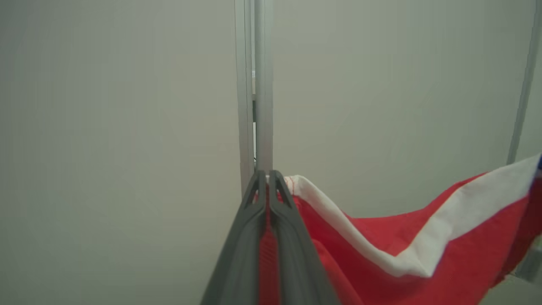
### Is the spot at x=322, y=59 nearer the camera than the spot at x=391, y=185 is?
yes

### Is the gap between the camera and the spot at x=206, y=230 smaller than 30cm?
no

### Report the point-to-point distance between the spot at x=62, y=56 and the spot at x=322, y=59. (in centimeters)
~44.8cm

### Looking at this photo, what's the depth of the spot at x=62, y=56 (centimeters)?
~29.7cm

### What's the camera's distance to the spot at x=486, y=148 (centimeters)?
~68.9cm

### What's the camera depth reading for the spot at x=200, y=143 (centimeters)?
~39.2cm

### Tell me the distance between the spot at x=200, y=143 and the spot at x=405, y=166. (in centimeters)
~55.3cm

### Tell me how far it is between the spot at x=486, y=148 and the spot at x=391, y=185. (in centimeters)
~42.8cm

